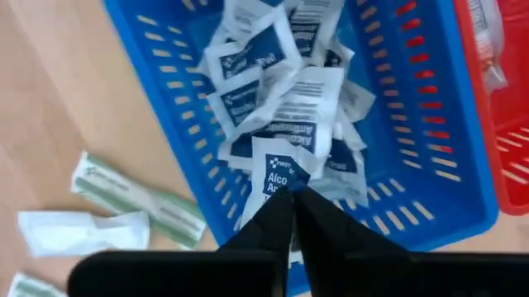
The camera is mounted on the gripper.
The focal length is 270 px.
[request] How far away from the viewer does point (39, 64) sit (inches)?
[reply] around 6in
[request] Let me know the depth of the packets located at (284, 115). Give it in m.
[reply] around 0.12m
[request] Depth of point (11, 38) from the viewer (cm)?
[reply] around 15cm
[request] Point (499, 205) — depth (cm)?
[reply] around 11cm
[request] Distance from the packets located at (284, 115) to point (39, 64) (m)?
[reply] around 0.15m
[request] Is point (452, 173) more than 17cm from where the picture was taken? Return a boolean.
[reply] false
